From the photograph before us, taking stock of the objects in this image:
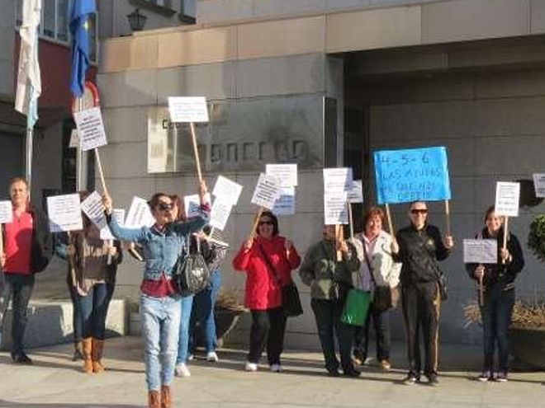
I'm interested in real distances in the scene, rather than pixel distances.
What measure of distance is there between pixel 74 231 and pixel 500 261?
14.2 feet

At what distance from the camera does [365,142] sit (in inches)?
480

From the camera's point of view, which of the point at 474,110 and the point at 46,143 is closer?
the point at 474,110

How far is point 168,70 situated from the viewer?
11713 mm

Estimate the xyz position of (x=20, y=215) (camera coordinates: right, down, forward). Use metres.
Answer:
(-2.71, 0.12, 9.59)

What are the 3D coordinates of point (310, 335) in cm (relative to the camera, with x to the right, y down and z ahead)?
(45, 157, 1062)

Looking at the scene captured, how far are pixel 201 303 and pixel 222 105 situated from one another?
2766mm

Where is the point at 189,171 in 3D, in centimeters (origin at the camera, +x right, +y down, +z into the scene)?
(-107, -42, 1152)

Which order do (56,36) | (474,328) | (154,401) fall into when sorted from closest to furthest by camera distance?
(154,401)
(474,328)
(56,36)

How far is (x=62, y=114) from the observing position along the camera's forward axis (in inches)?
999

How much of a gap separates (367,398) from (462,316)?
3828mm

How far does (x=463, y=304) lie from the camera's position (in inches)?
450

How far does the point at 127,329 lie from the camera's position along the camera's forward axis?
11907 millimetres

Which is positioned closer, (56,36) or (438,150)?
(438,150)

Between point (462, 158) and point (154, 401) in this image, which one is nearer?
point (154, 401)

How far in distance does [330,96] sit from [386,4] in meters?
1.28

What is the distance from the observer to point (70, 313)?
11.3 metres

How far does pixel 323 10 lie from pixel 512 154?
3.01 meters

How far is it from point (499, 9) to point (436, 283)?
324cm

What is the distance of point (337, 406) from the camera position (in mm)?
7552

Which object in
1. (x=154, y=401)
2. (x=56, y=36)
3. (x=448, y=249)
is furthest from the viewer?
(x=56, y=36)

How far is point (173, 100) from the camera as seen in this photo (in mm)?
8911

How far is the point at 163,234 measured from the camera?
7.07m
